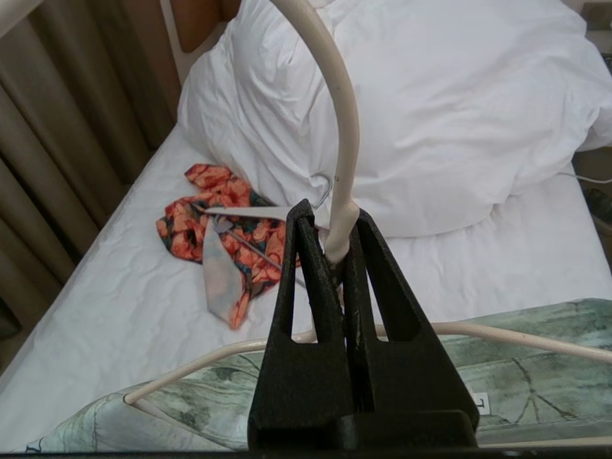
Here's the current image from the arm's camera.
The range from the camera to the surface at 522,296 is 32.0 in.
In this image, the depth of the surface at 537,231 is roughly 36.3 in.
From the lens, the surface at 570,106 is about 35.0 in away.
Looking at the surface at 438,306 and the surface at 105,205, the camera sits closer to the surface at 438,306.
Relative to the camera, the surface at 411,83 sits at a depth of 32.7 in.
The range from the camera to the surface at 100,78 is 65.7 in.
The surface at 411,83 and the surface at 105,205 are 56.2 in apart.
